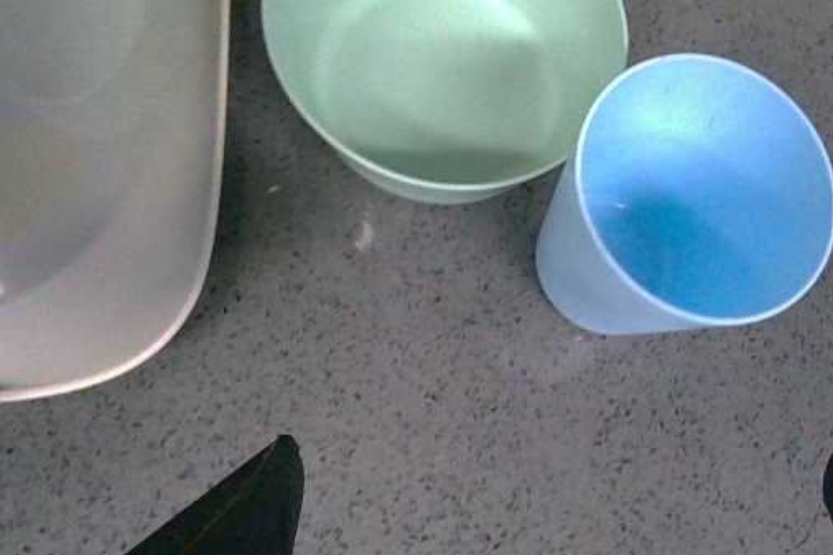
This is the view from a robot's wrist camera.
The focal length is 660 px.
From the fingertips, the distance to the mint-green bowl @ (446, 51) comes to 20 centimetres.
